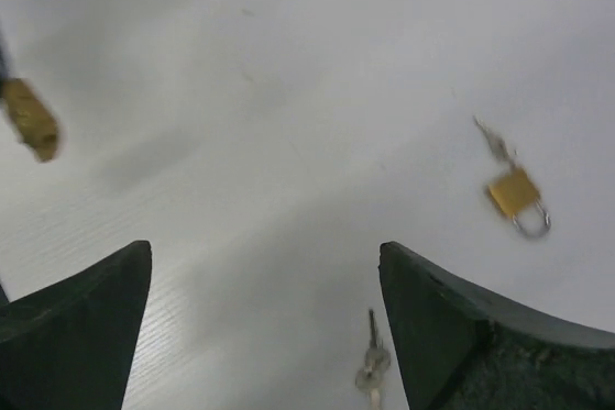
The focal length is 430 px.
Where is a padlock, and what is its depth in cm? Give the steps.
Pixel: (513, 194)
Edge pixels: (502, 176), (543, 235)
Size in pixels = sqrt((543 - 502)^2 + (235 - 176)^2) = 72 px
Physical size: about 5.7 cm
Depth = focal length * physical size / size in pixels = 430 * 5.7 / 72 = 34.0 cm
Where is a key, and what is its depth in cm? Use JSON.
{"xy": [376, 358], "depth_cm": 31.7}
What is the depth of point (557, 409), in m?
0.060
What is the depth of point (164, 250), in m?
0.320
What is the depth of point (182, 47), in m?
0.354
